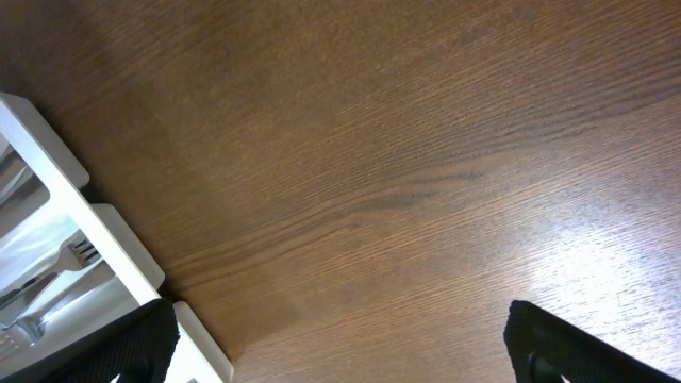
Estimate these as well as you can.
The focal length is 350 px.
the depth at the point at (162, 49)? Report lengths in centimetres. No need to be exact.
Depth: 25 cm.
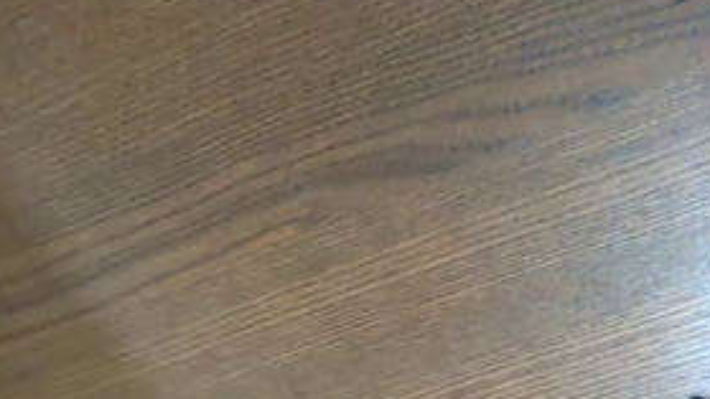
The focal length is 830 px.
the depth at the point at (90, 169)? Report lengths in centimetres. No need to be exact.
Depth: 26 cm.
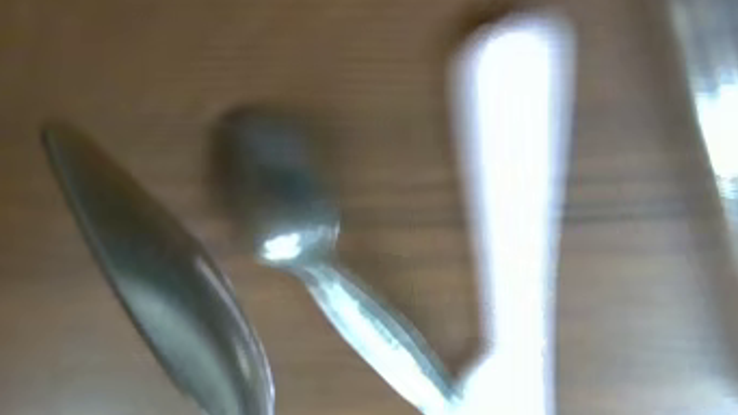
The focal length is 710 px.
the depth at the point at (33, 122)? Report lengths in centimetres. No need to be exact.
Depth: 18 cm.
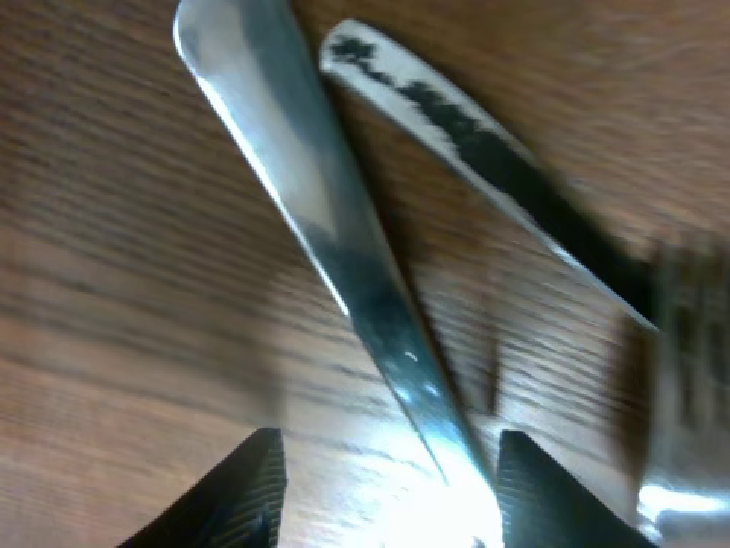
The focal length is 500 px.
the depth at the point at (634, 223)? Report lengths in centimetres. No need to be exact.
Depth: 9 cm.
